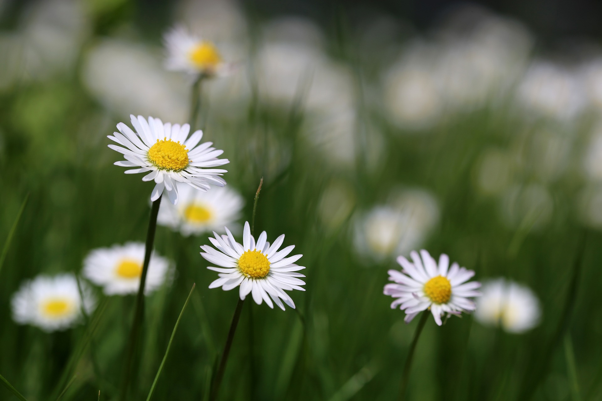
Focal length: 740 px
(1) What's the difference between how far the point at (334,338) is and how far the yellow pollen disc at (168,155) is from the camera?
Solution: roughly 2.4 inches
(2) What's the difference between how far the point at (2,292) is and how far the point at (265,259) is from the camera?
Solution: roughly 2.5 inches
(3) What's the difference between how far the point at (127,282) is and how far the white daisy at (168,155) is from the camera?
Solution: roughly 1.8 inches
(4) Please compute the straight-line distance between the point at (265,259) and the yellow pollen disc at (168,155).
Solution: roughly 1.1 inches
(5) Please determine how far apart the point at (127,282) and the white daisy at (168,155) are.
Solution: roughly 2.2 inches
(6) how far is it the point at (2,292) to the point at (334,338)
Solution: roughly 3.6 inches
